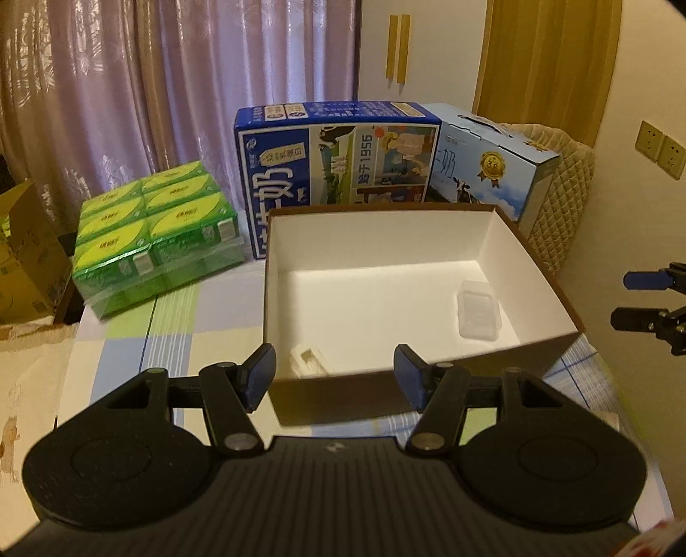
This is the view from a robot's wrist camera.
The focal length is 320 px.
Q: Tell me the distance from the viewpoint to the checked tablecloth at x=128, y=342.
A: Approx. 37.9 cm.
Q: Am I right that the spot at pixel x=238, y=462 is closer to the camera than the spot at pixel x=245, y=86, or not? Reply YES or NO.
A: YES.
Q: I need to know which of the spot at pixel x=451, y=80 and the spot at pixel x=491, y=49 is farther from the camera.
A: The spot at pixel x=451, y=80.
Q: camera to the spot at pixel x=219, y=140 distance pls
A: Approx. 126.1 cm.
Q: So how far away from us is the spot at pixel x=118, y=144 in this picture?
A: Approx. 111.0 cm.
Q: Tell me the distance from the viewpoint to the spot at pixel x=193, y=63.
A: Approx. 97.3 cm.
